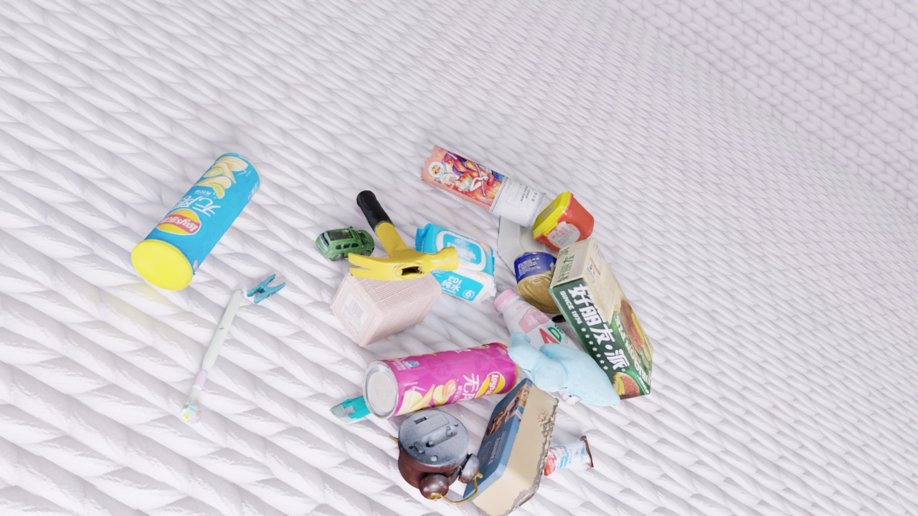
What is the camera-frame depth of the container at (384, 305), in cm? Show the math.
Edge pixels: (331, 301), (436, 300)
Actual size across the view ≈ 14.1 cm
Size in the image = √((436 - 331)² + (301 - 300)²) = 105 px
Focal length ≈ 660 px
Distance = focal length × actual size / size in the image = 660 × 14.1 / 105 = 88.6 cm
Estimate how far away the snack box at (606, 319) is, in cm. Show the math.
Edge pixels: (564, 247), (643, 395)
Actual size across the view ≈ 26.0 cm
Size in the image = √((643 - 564)² + (395 - 247)²) = 168 px
Distance = focal length × actual size / size in the image = 660 × 26.0 / 168 = 102.1 cm
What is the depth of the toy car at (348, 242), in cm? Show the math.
Edge pixels: (317, 247), (373, 239)
Actual size across the view ≈ 8.2 cm
Size in the image = √((373 - 317)² + (247 - 239)²) = 57 px
Distance = focal length × actual size / size in the image = 660 × 8.2 / 57 = 94.9 cm
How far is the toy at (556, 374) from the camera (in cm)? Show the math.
Edge pixels: (509, 355), (612, 385)
Actual size across the view ≈ 14.5 cm
Size in the image = √((612 - 509)² + (385 - 355)²) = 107 px
Distance = focal length × actual size / size in the image = 660 × 14.5 / 107 = 89.4 cm
